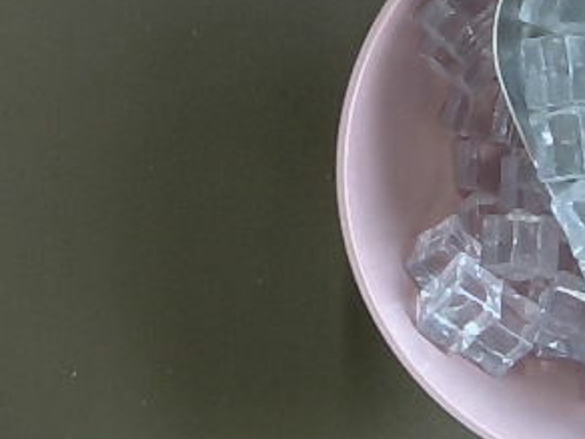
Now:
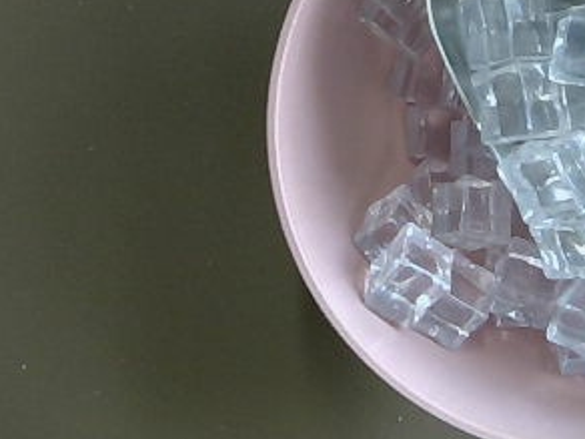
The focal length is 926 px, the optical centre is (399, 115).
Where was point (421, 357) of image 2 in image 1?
[467, 381]
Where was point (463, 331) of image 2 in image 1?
[508, 359]
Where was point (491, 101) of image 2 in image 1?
[548, 139]
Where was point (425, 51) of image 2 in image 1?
[481, 88]
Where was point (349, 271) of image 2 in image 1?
[402, 295]
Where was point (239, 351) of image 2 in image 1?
[283, 369]
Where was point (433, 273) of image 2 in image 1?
[484, 301]
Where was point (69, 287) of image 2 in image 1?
[122, 299]
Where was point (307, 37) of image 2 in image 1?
[376, 71]
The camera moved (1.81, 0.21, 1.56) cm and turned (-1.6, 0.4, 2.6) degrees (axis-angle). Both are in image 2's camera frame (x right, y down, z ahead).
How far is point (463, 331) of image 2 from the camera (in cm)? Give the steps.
Same point in image 1: (508, 359)
Lens distortion: small
Without the rotation = (508, 359) rotated by (1.6, -0.4, -2.6) degrees = (511, 326)
Shift in x = 511 - 463 = 48 px
Pixels from centre = 511 - 399 = 112 px
Depth = (focal length · move right - pixels from centre · move ahead) / shift = (926 · 1.81 - 112 · 1.56) / 48 = (1676.06 - 174.72) / 48 = 1501.34 / 48 = 31.3 cm
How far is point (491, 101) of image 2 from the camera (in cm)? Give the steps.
Same point in image 1: (548, 139)
Lens distortion: small
Without the rotation = (548, 139) rotated by (1.6, -0.4, -2.6) degrees = (542, 107)
Shift in x = 542 - 491 = 51 px
Pixels from centre = 542 - 399 = 143 px
Depth = (focal length · move right - pixels from centre · move ahead) / shift = (926 · 1.81 - 143 · 1.56) / 51 = (1676.06 - 223.08) / 51 = 1452.98 / 51 = 28.5 cm
